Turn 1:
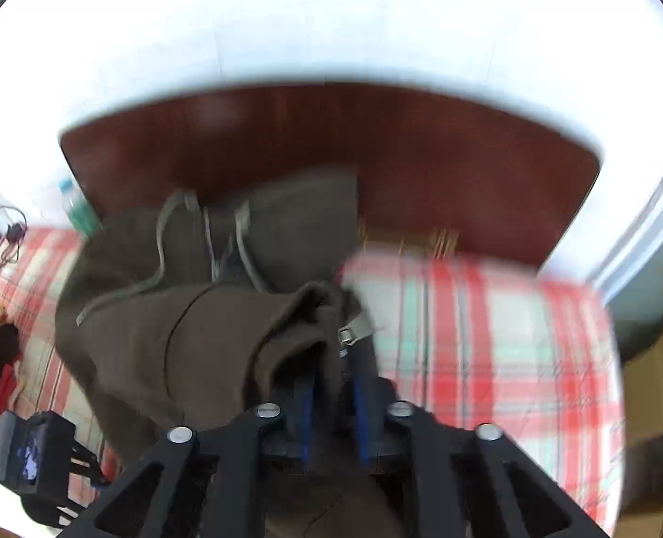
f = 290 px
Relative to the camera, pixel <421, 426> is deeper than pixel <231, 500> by 0.021 m.
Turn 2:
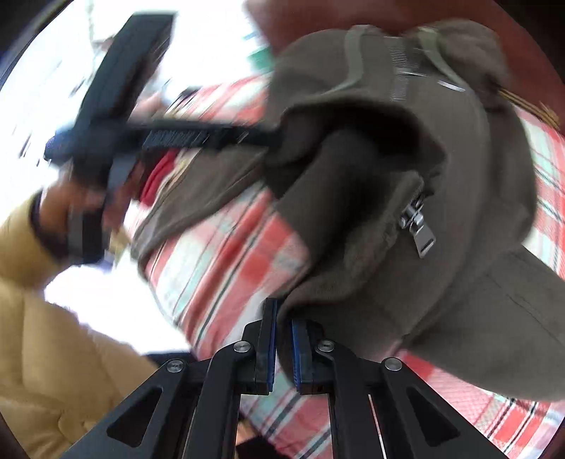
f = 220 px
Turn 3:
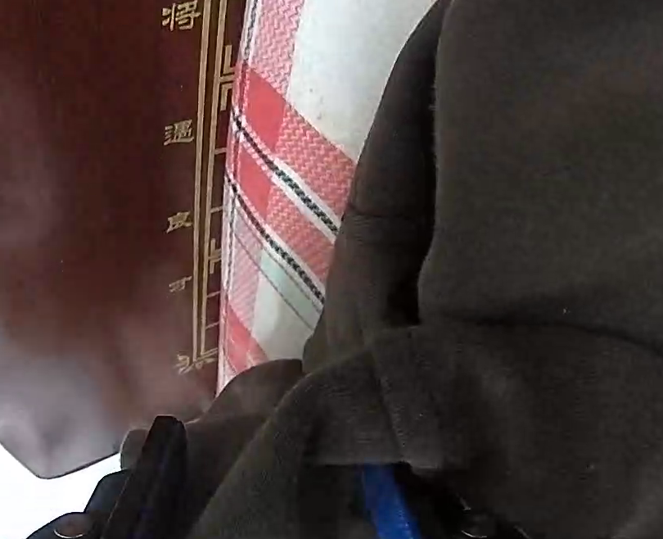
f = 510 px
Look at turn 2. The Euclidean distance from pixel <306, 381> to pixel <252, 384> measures 0.020 m.
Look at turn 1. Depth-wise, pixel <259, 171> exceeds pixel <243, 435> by 0.274 m.
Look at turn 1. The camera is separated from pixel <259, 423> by 0.068 m.
